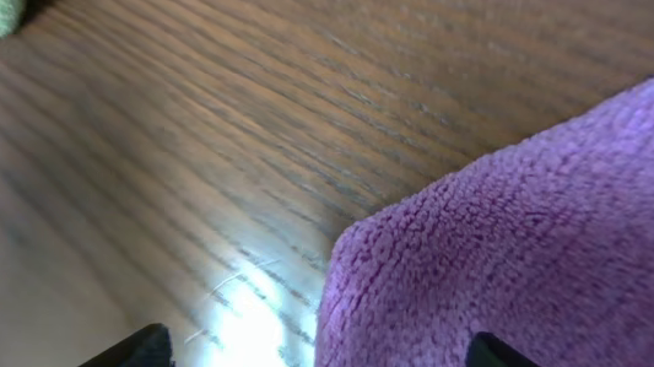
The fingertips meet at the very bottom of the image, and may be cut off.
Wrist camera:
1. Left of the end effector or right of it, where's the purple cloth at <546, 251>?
right
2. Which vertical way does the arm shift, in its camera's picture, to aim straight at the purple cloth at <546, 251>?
up
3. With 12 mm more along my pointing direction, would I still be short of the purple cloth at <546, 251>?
Yes.
